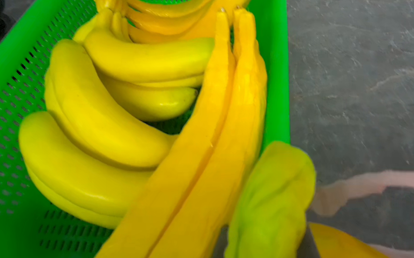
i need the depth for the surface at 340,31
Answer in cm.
About 40.2 cm from the camera.

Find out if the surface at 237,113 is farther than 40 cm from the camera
No

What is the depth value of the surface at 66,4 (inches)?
I'd say 14.0 in.

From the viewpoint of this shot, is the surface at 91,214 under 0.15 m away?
No

